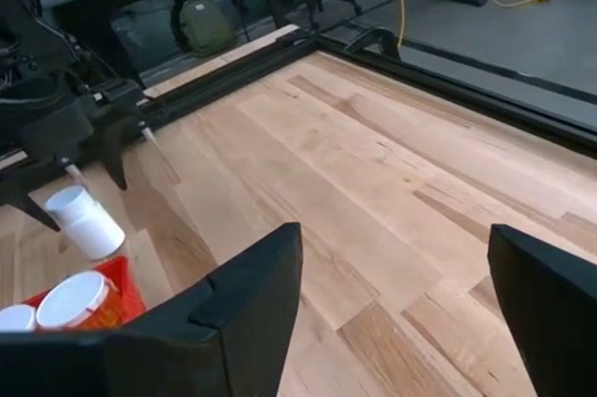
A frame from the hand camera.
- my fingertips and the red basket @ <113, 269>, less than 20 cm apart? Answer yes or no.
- No
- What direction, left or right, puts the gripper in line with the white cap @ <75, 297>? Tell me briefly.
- Left for the white cap @ <75, 297>.
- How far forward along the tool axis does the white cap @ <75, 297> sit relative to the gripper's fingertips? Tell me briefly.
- About 14.3 cm.
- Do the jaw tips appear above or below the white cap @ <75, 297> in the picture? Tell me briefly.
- The jaw tips appear above the white cap @ <75, 297> in the picture.
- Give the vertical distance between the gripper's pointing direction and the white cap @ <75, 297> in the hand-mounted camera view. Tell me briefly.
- Around 13.2 cm down, I think.
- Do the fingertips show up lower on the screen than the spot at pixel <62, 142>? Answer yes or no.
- Yes.
